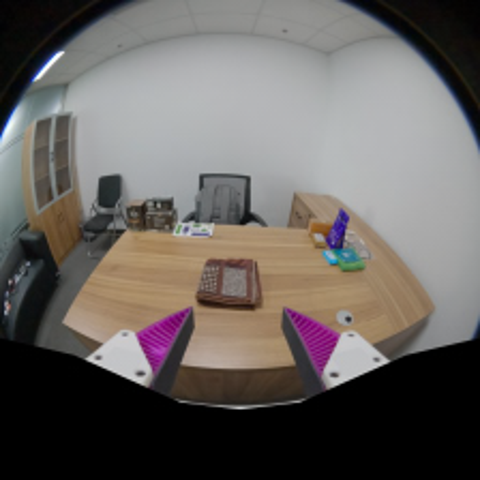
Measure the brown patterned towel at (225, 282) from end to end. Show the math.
Actual size ≈ 18.0 cm
Opposite edges: (200, 282), (258, 282)
Size in pixels = 258 − 200 = 58 px
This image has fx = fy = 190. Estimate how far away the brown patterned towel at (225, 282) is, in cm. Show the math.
Distance from the camera = focal length × actual size / size in pixels = 190 × 18.0 / 58 = 59.0 cm
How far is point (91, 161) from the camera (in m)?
1.578
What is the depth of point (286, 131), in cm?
171.0
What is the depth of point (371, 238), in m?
0.999
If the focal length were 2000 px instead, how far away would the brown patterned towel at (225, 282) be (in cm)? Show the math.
Distance from the camera = focal length × actual size / size in pixels = 2000 × 18.0 / 58 = 620.7 cm
